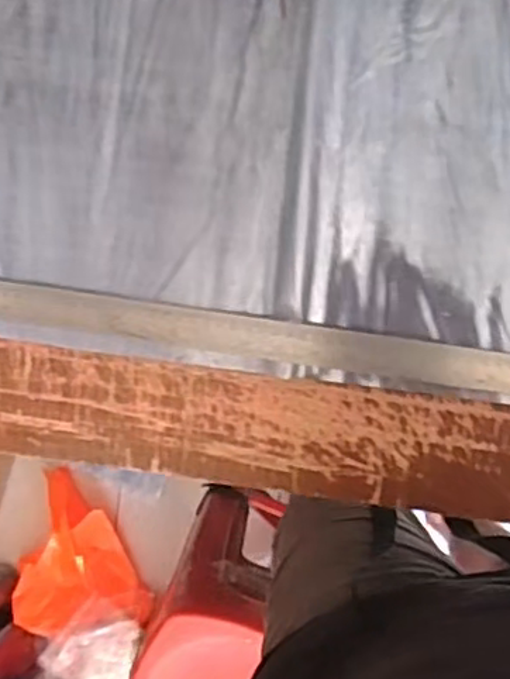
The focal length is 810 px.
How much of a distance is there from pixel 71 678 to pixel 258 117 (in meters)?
1.12

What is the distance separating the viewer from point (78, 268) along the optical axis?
2.019 feet

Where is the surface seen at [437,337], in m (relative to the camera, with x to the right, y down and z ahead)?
(0.132, -0.001, 0.574)

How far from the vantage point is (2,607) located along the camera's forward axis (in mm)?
1532

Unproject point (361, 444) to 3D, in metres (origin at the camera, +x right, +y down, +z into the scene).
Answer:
(0.080, 0.078, 0.596)

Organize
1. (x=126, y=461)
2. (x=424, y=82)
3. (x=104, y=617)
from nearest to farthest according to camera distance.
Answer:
(x=424, y=82) → (x=126, y=461) → (x=104, y=617)

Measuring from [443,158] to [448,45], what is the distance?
7.7 cm

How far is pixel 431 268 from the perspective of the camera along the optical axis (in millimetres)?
573

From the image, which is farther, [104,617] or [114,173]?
[104,617]

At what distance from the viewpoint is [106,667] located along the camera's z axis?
1.38m

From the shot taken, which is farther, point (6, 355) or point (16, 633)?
point (16, 633)

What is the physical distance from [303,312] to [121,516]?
41.67 inches

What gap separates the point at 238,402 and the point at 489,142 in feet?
0.85

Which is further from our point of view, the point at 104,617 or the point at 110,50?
the point at 104,617

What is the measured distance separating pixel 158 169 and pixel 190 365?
147 mm

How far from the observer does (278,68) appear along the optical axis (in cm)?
58.3

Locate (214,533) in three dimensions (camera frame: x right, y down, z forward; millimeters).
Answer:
(-55, 272, 1133)

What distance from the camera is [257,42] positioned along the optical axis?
1.928 feet

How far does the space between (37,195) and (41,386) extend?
14.7 centimetres

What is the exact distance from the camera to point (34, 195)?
630 mm

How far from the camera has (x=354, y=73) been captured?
562mm

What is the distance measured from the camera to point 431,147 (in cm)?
56.7

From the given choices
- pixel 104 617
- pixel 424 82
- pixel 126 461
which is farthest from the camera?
pixel 104 617
